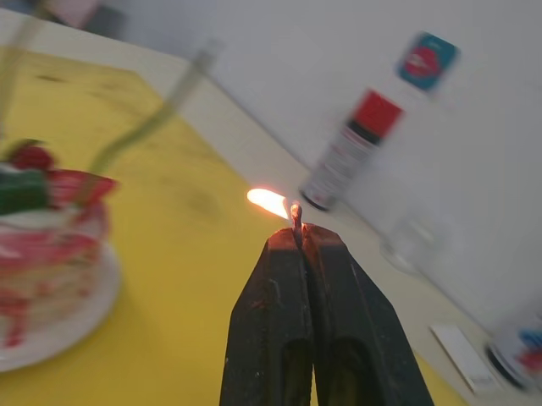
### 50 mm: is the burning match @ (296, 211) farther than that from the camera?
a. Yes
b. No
a

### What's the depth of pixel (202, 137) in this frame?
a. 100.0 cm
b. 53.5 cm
b

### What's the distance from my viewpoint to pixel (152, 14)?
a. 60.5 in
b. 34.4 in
b

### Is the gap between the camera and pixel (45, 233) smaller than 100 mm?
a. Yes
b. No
b

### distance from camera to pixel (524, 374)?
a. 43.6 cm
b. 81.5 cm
a

